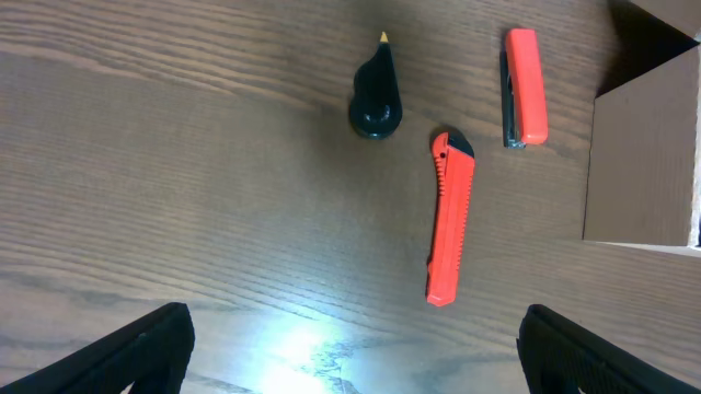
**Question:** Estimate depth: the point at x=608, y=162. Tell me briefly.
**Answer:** Relative to the camera, the point at x=608, y=162 sits at a depth of 29.9cm.

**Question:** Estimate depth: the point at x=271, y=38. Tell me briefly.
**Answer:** Relative to the camera, the point at x=271, y=38 sits at a depth of 32.6cm.

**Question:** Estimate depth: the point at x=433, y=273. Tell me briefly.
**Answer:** Relative to the camera, the point at x=433, y=273 sits at a depth of 30.3cm.

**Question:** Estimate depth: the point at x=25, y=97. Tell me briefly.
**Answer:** Relative to the camera, the point at x=25, y=97 sits at a depth of 31.4cm.

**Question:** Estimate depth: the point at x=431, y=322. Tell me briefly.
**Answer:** Relative to the camera, the point at x=431, y=322 sits at a depth of 31.0cm.

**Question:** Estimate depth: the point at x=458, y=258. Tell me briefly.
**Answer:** Relative to the camera, the point at x=458, y=258 sits at a depth of 30.3cm.

